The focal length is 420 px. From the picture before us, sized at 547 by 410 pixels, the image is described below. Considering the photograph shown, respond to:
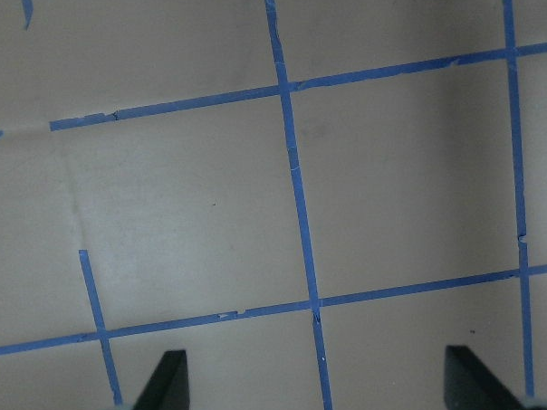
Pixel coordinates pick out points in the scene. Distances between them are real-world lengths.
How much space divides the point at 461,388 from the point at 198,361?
1.349ft

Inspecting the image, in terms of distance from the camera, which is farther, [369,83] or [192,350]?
[192,350]

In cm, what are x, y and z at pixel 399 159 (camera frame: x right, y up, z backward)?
(13.6, 4.9, -45.0)

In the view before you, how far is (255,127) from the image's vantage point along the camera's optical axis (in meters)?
0.446

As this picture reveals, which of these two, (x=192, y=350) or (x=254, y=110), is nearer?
(x=254, y=110)

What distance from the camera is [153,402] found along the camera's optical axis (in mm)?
113

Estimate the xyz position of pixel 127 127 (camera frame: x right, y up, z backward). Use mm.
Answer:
(-155, 82, -449)

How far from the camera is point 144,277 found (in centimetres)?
47.6

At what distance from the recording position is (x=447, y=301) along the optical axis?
47.6 centimetres

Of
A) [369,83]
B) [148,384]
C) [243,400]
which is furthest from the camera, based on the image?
[243,400]

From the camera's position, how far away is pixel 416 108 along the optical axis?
44.0 centimetres

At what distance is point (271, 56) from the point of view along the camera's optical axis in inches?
17.10

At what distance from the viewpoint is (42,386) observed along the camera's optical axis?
0.501 metres

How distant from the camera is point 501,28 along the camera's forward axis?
0.425 meters

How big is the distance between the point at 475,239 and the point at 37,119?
0.490 meters

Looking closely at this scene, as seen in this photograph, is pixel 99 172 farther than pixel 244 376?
No

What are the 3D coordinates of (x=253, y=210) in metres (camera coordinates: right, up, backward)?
(-0.022, -0.006, -0.462)

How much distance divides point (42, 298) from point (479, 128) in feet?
1.699

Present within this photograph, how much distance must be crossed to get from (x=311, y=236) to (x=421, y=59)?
21.9cm

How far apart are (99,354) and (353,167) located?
36.2 centimetres

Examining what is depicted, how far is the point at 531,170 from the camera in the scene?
44.9 centimetres

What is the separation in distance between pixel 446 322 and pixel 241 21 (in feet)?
1.311

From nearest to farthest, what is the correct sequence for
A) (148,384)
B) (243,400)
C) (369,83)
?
(148,384), (369,83), (243,400)
